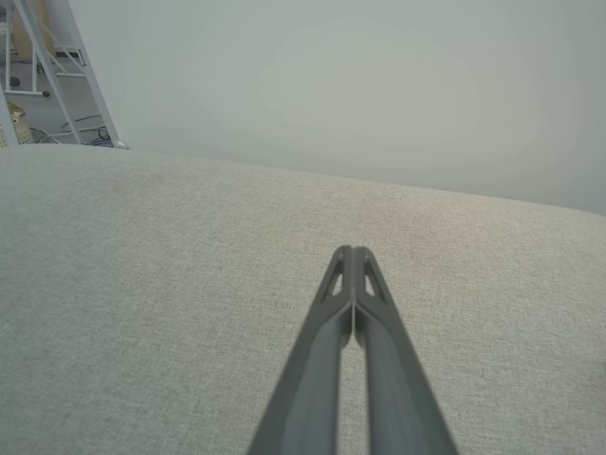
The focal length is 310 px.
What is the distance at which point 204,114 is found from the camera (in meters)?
0.706

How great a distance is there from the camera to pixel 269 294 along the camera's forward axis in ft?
0.885

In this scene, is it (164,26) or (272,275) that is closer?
(272,275)

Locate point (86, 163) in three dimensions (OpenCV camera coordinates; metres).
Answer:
(-0.313, -0.093, 0.481)

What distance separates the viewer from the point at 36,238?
1.115 feet

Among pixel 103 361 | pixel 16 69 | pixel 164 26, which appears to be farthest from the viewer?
pixel 16 69

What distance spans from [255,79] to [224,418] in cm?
58.5

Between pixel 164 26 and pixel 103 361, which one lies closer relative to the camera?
pixel 103 361

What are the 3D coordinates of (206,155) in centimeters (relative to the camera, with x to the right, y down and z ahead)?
(-22.9, -17.2, 77.5)

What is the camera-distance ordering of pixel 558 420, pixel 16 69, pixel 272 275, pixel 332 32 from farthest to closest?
pixel 16 69 → pixel 332 32 → pixel 272 275 → pixel 558 420

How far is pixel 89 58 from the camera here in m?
0.719

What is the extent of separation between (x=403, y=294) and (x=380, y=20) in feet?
1.487

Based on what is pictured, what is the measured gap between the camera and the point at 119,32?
0.654 m

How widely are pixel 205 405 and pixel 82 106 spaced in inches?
86.36

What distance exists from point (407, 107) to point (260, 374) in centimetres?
51.4

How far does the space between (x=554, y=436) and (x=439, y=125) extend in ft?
1.660

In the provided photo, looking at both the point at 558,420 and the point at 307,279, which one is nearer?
the point at 558,420

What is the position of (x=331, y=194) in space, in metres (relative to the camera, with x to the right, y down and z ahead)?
(0.037, -0.042, 0.403)

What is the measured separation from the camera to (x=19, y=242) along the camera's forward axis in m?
0.335

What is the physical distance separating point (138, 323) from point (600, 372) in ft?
1.176

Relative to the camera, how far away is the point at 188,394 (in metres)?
0.214

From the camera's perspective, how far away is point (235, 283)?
0.281 metres

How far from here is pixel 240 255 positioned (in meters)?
0.308
